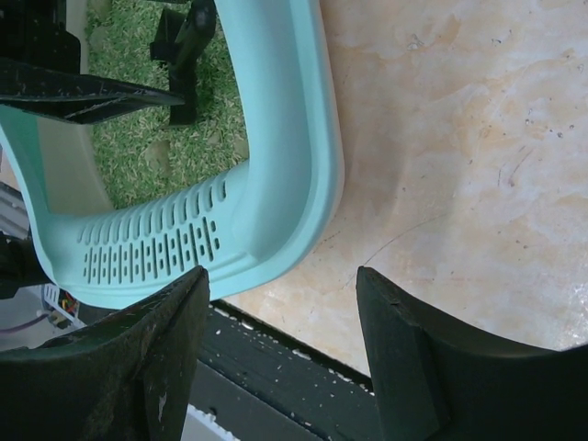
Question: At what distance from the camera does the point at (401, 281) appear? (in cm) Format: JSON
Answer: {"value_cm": 28.3}

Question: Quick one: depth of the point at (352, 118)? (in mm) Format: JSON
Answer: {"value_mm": 301}

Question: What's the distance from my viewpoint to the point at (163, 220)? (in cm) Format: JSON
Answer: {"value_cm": 26.9}

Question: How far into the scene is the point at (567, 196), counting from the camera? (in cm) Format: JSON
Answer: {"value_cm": 22.9}

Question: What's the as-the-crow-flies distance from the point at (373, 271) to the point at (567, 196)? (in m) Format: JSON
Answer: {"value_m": 0.178}

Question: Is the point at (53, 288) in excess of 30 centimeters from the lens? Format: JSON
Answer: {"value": true}

